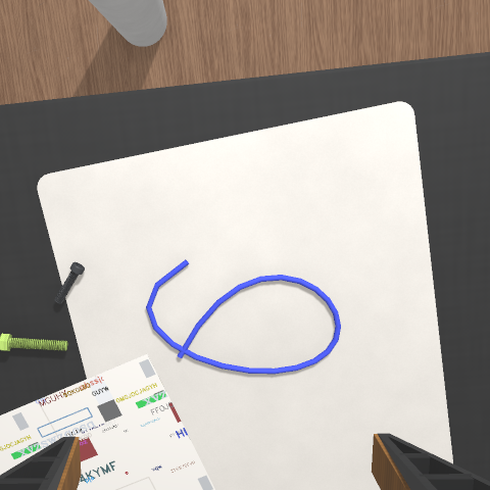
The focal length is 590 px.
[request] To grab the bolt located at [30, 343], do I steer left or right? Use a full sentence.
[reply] In this image, the bolt located at [30, 343] sits on the gripper's left.
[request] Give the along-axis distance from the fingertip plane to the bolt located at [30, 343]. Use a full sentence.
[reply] The remaining forward travel before the fingers are even with the bolt located at [30, 343] is 16.4 centimeters.
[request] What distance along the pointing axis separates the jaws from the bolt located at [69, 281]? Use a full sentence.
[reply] Counting only the direction the gripper points, the bolt located at [69, 281] is ahead of the jaw tips by 16.4 centimeters.
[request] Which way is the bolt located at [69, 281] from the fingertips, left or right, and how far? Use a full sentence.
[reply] The TCP must translate sideways to align with the bolt located at [69, 281], by 7.7 centimeters to the left.
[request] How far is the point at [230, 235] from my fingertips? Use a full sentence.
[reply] The gap from the gripper tips to the point at [230, 235] is around 17.2 centimeters.
